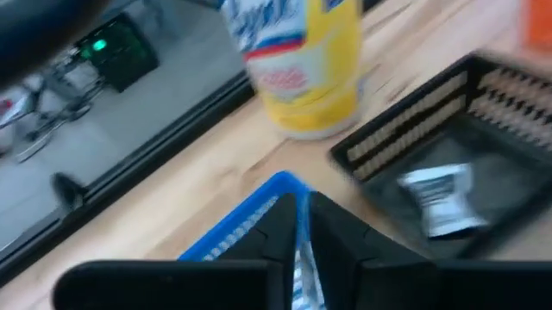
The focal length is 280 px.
The gap from the gripper tips to the black tray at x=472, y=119 is around 23 centimetres.
Relative to the jaws, the side-to-side position of the white packet is 12 centimetres right.
The approach-axis offset between the TCP and the white packet is 10 centimetres.
